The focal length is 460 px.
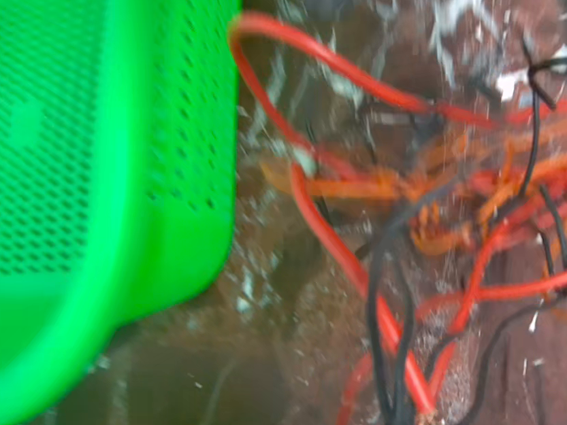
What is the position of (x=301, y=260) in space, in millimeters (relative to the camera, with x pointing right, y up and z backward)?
(11, -21, -223)

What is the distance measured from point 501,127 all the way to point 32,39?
0.300 metres

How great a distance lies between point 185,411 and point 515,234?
0.176 meters

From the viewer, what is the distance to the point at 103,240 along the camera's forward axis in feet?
0.481

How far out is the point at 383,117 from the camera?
208mm

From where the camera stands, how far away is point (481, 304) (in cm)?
17.5

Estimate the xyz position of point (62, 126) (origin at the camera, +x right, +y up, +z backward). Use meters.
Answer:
(-0.123, 0.049, -0.316)

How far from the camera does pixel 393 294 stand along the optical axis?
0.640 ft

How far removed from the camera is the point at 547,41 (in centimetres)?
16.9

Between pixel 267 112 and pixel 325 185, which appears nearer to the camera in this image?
pixel 325 185

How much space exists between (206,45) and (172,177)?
6.2 centimetres

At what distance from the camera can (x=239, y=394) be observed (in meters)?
0.233

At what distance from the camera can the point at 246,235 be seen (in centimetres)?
24.1

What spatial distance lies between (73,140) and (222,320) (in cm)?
13.9

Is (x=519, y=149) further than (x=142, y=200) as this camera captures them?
Yes

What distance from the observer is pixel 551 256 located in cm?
16.1

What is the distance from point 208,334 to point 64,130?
14.9 cm

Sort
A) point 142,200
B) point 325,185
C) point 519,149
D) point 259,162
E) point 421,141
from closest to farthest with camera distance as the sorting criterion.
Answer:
point 142,200 < point 519,149 < point 421,141 < point 325,185 < point 259,162

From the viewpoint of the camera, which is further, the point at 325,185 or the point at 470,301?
the point at 325,185

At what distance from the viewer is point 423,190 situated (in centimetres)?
19.3

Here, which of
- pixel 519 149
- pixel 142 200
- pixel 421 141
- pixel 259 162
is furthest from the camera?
pixel 259 162

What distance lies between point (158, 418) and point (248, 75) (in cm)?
16.5

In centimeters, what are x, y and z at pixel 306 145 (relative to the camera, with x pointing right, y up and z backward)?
(1.3, 3.1, -22.8)
